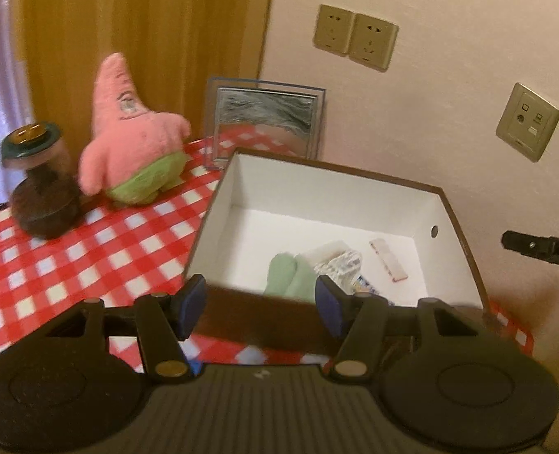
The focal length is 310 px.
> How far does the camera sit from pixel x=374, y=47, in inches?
Around 17.6 inches
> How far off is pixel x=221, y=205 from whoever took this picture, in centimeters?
Around 40.8 centimeters
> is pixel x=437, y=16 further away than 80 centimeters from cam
No
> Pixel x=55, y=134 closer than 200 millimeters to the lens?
No
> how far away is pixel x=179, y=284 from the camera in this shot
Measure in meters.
Around 0.389 meters
